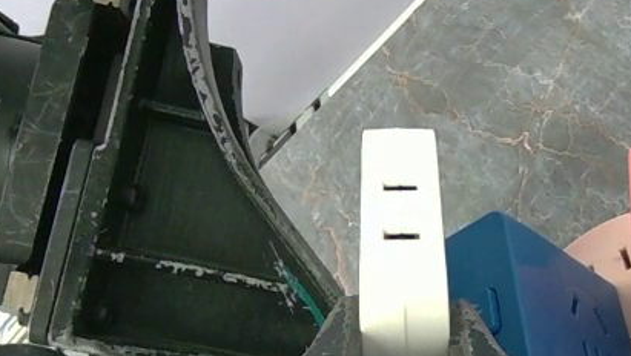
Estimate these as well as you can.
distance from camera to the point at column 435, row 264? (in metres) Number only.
0.12
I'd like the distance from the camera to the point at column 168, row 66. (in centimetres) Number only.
18
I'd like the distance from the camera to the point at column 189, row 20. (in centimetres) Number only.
17
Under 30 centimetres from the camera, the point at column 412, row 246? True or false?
true
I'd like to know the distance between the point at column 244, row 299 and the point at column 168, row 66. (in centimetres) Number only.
6
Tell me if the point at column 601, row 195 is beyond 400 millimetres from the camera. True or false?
false
